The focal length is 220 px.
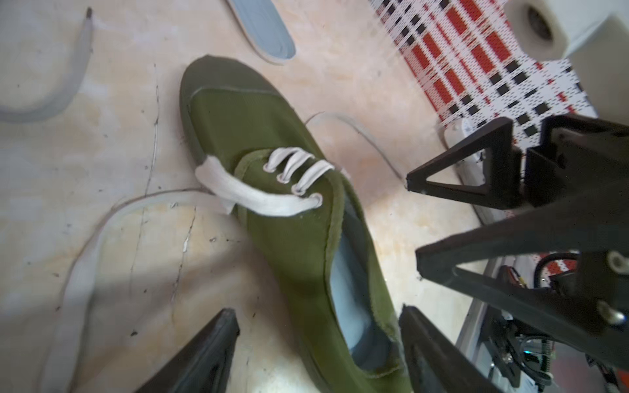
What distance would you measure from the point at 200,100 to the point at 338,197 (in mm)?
115

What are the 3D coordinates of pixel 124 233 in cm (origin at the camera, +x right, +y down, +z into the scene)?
(-11.3, 2.1, 12.9)

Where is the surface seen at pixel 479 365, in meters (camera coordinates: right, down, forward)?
(0.195, 0.194, 0.266)

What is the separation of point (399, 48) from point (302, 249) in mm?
731

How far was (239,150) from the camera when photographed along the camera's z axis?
14.9cm

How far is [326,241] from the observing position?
115mm

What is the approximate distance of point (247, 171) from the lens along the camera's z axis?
0.128 meters

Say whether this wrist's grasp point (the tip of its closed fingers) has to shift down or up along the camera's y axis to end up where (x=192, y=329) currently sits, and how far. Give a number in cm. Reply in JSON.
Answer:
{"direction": "down", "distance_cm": 2.4}

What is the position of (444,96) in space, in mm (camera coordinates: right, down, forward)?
(345, -251, 603)

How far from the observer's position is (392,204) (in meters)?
0.294

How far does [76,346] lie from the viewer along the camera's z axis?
0.338 ft

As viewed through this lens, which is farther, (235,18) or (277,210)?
(235,18)

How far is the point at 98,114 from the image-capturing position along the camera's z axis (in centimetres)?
14.4

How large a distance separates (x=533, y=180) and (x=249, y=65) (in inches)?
10.89

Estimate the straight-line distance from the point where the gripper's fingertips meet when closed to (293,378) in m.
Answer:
0.086

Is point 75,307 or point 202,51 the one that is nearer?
point 75,307

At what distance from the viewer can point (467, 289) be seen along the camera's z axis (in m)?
0.106

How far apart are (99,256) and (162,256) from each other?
1.10 inches

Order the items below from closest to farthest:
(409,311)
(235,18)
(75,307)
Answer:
1. (409,311)
2. (75,307)
3. (235,18)

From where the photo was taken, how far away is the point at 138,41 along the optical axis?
18.0cm

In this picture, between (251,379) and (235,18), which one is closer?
(251,379)

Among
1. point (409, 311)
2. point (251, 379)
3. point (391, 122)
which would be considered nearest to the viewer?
point (409, 311)

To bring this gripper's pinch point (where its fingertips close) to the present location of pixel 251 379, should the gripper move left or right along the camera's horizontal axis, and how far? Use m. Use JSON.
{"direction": "left", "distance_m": 0.041}

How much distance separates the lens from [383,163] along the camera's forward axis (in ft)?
1.054

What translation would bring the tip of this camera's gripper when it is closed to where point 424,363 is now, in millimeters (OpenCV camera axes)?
(36, 3, -20)

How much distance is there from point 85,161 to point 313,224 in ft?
0.462

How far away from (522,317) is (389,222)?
0.581ft
